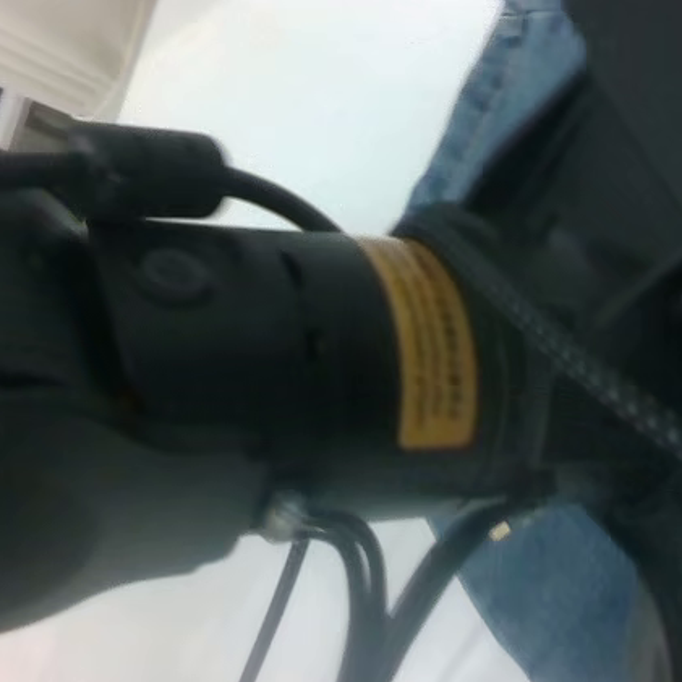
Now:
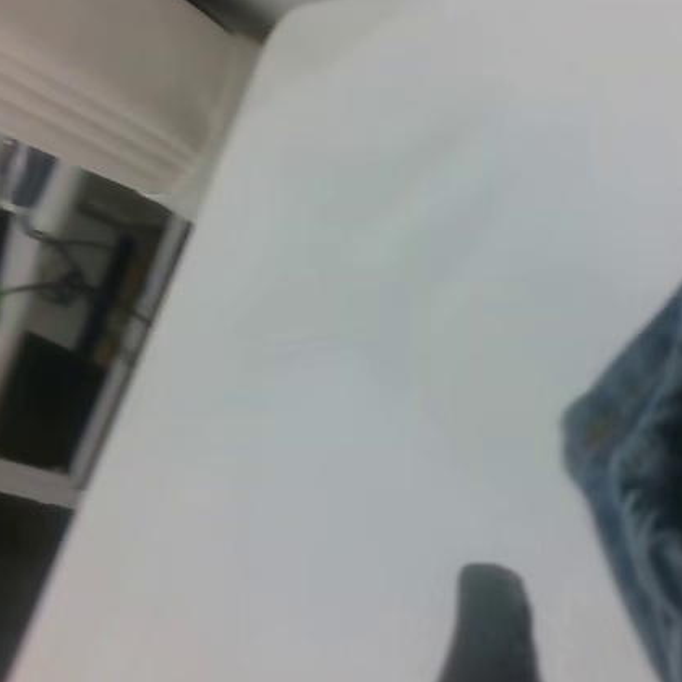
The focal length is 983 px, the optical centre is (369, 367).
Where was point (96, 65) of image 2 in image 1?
[28, 10]
